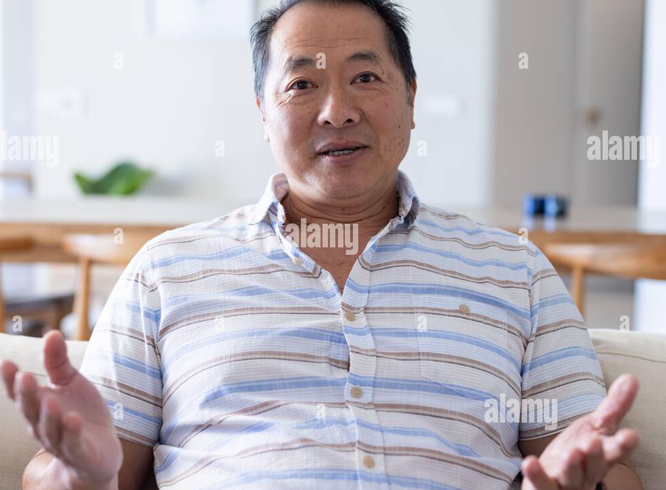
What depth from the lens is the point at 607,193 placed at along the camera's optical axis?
17.1ft

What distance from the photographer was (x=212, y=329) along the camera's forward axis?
3.74 feet

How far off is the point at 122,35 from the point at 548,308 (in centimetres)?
437

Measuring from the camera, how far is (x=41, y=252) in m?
2.63

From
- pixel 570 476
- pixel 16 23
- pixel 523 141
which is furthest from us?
pixel 16 23

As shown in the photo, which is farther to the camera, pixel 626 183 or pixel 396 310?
pixel 626 183

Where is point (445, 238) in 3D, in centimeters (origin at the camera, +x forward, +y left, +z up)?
(128, -16, 1)

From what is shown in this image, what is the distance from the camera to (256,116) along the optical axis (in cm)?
505

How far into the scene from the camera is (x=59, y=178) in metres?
5.25

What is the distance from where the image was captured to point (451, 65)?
504 cm

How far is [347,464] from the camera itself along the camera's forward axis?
1.02 metres

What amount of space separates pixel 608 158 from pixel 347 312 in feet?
14.6

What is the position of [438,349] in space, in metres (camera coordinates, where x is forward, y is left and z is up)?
(1.13, -0.13, -0.13)

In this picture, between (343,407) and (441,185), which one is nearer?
(343,407)

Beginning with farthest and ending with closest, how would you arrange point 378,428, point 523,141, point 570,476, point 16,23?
point 16,23
point 523,141
point 378,428
point 570,476

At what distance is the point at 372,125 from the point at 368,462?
0.49 meters

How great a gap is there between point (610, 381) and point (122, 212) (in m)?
1.83

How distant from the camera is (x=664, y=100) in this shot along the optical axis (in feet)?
14.4

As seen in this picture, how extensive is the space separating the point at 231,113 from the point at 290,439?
4221 millimetres

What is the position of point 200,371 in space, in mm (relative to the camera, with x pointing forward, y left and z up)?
(1111, 165, -157)

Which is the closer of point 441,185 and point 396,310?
point 396,310

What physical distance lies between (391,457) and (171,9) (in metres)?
4.44

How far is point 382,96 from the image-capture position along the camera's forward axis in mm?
1287
